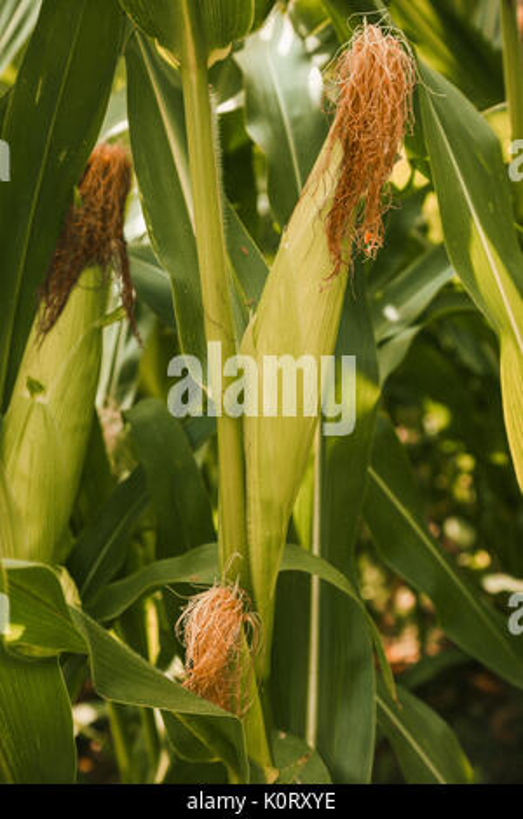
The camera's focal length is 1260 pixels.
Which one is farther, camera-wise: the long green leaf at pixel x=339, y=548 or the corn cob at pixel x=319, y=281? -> The long green leaf
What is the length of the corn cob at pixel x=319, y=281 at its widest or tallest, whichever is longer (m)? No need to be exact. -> 0.30 m
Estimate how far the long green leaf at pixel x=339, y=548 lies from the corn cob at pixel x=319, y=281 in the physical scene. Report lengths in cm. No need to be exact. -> 19 cm
